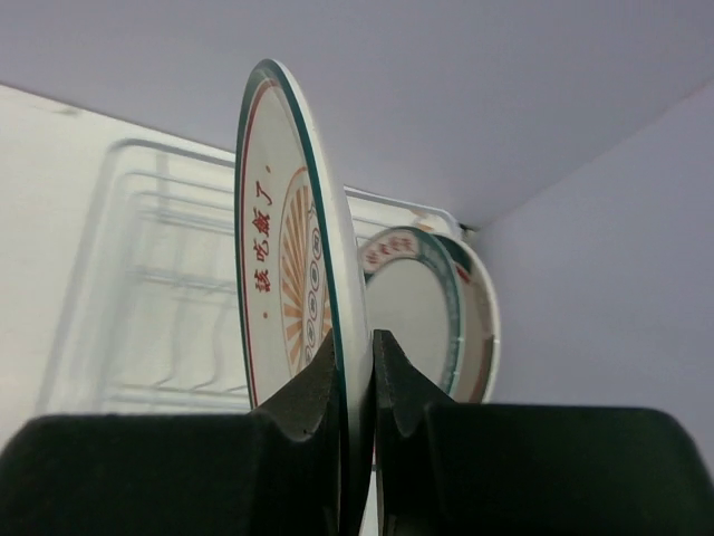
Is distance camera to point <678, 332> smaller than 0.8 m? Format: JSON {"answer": true}
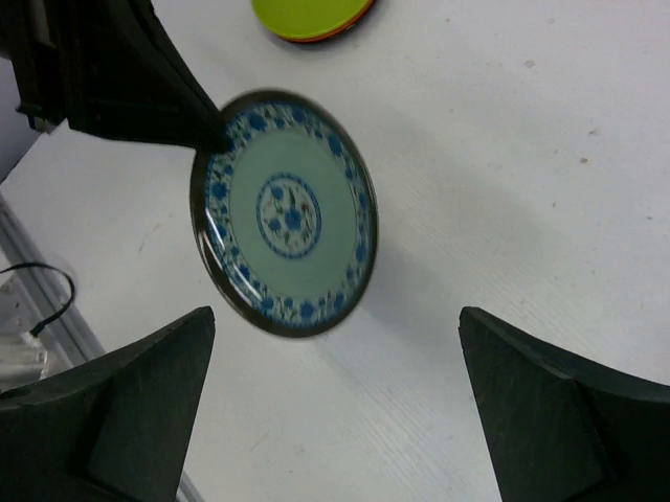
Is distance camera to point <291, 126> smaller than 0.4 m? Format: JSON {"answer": true}
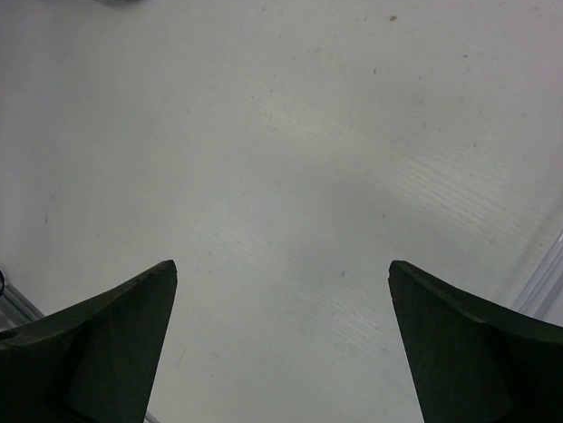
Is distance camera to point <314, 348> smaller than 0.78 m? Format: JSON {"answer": true}
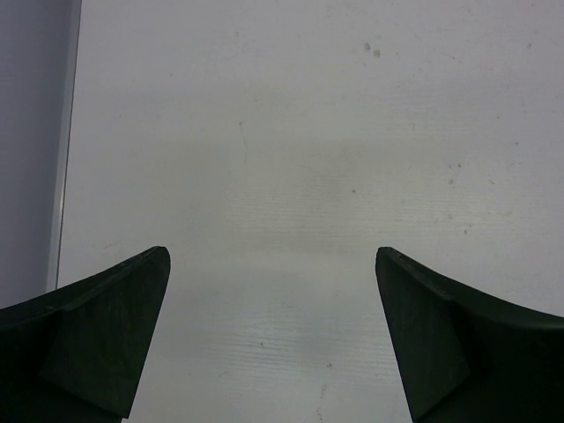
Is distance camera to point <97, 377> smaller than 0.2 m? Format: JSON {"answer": true}
